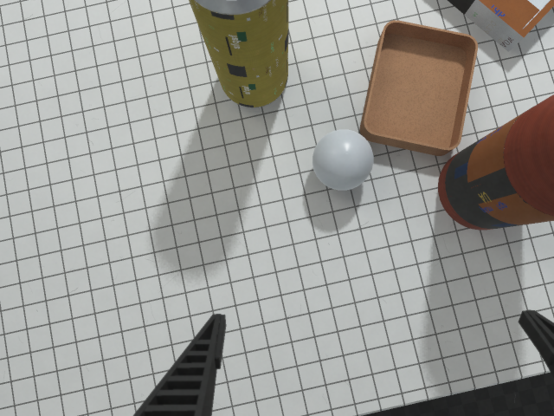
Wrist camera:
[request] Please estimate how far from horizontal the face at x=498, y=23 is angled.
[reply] approximately 89 degrees
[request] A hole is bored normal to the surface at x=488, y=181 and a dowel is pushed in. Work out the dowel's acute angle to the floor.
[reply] approximately 0 degrees
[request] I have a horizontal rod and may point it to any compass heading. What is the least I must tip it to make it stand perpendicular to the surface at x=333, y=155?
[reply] approximately 66 degrees
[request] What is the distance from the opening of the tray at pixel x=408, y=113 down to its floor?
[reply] approximately 0.6 in
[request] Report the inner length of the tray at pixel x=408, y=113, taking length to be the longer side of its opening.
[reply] approximately 3.4 in
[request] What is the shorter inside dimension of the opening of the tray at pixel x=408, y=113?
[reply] approximately 2.6 in
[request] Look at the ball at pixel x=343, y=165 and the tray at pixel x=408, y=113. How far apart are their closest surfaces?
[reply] approximately 0.3 in
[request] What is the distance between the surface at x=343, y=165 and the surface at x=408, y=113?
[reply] approximately 3.3 in
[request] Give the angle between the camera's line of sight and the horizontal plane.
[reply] approximately 83 degrees
